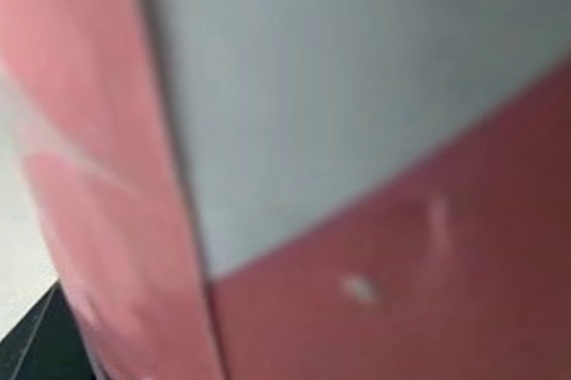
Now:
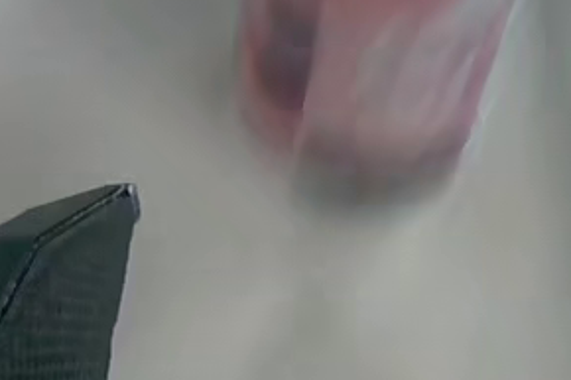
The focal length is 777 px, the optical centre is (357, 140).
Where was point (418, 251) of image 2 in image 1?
out of view
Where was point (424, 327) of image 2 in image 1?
out of view
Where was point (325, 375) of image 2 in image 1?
out of view
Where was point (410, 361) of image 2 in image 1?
out of view
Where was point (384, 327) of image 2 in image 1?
out of view
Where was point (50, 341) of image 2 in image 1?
on the gripper
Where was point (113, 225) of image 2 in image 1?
on the gripper
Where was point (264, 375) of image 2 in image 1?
out of view
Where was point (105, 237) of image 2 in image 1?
on the gripper
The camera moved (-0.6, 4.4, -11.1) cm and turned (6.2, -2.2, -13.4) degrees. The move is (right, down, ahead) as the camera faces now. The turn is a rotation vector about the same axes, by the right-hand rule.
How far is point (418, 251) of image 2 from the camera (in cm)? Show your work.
In image 1: out of view, so can't triangulate
Depth: about 17.4 cm
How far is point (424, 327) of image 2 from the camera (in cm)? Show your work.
In image 1: out of view, so can't triangulate
Depth: about 15.9 cm
